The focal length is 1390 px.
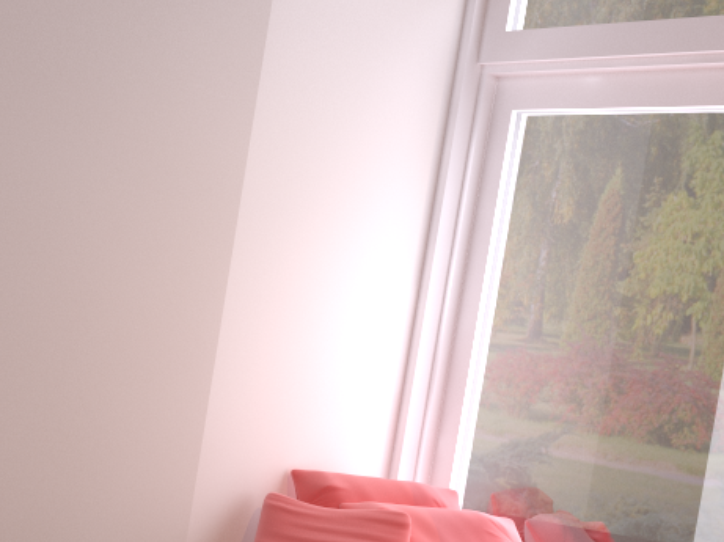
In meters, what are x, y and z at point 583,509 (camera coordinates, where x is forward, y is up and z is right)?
(3.13, -0.54, 0.50)

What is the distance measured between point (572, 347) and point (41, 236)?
4.05ft

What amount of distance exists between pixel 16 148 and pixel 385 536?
3.64 ft

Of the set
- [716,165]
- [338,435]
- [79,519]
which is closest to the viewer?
[79,519]

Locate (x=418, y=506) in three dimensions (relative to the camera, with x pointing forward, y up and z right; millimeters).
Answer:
(3140, -535, 129)

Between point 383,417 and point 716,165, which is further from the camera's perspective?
point 383,417

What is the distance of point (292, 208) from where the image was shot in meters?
3.11

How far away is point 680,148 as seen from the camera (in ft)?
10.2

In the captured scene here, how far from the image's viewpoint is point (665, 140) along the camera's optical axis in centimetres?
314

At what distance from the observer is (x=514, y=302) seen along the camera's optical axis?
11.0 ft

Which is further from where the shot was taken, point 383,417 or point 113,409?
point 383,417

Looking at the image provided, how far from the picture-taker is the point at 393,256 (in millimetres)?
3351

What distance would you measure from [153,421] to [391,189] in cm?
83

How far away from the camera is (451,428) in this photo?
3.41 meters

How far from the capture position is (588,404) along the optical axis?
125 inches

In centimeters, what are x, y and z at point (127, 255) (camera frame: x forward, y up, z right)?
(287, 3, -48)

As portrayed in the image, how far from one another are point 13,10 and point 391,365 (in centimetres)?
123

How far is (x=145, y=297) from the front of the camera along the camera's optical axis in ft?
9.50

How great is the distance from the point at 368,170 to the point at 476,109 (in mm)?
366

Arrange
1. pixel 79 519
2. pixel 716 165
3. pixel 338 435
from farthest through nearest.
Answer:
pixel 338 435, pixel 716 165, pixel 79 519

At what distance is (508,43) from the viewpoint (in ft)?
11.2

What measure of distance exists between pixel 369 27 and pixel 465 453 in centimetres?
104
